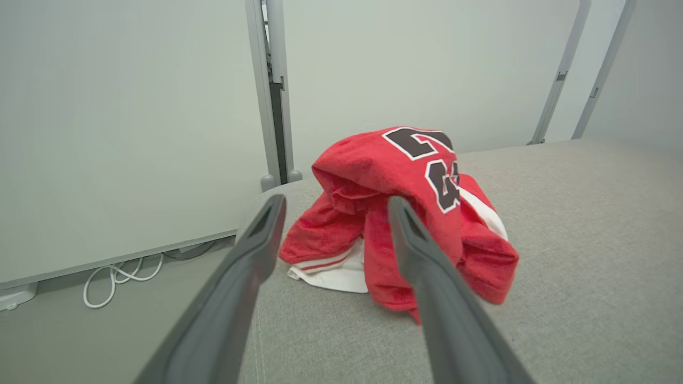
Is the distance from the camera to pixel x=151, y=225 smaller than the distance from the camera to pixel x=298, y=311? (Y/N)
N

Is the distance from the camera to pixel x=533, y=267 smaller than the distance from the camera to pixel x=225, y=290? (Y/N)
N

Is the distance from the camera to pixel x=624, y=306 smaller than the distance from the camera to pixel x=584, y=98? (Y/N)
Y

